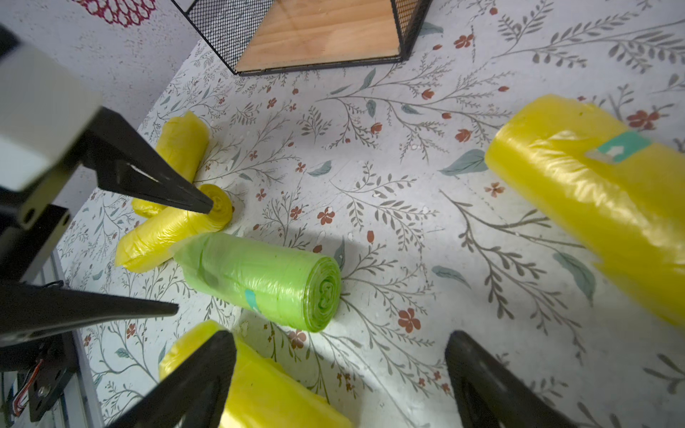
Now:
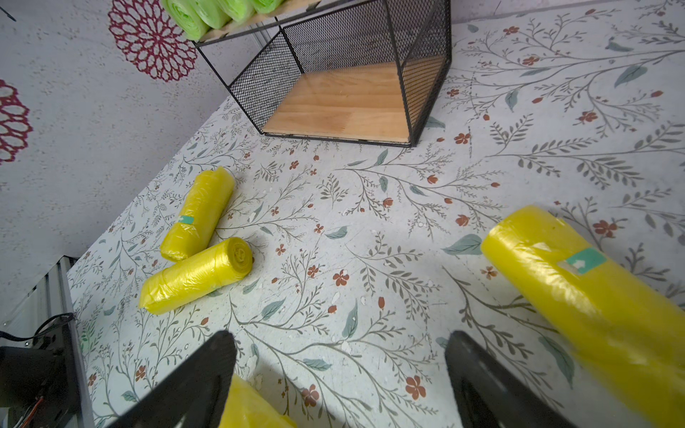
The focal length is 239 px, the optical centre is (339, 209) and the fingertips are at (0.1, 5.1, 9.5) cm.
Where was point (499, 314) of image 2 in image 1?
[506, 234]
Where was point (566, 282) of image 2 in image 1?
[596, 176]
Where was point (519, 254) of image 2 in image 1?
[534, 153]
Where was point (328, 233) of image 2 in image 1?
[310, 171]
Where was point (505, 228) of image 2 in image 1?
[516, 125]
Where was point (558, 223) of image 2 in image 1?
[586, 108]
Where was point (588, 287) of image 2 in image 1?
[627, 177]
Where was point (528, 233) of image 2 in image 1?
[547, 124]
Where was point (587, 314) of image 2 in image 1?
[623, 211]
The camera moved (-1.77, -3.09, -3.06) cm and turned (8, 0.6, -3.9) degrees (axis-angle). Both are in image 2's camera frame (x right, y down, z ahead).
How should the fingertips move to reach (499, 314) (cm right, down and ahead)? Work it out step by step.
In image 1: (506, 234)
Lens distortion: small, but non-square pixels can throw off triangulation
Estimated depth ≈ 18.2 cm
Right of the camera ≈ 12.2 cm
Down from the camera ≈ 7.4 cm
Offset = (right, down, depth) - fingertips = (12.2, 7.4, 18.2) - (0.1, 5.1, 9.5) = (12.1, 2.3, 8.7) cm
Would closing now pinch that exact spot? no
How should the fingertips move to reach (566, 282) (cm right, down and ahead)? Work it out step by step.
In image 1: (596, 176)
Lens distortion: small, but non-square pixels can throw off triangulation
Estimated depth ≈ 14.1 cm
Right of the camera ≈ 13.4 cm
Down from the camera ≈ 4.0 cm
Offset = (right, down, depth) - fingertips = (13.4, 4.0, 14.1) - (0.1, 5.1, 9.5) = (13.3, -1.1, 4.6) cm
Would closing now pinch that exact spot? no
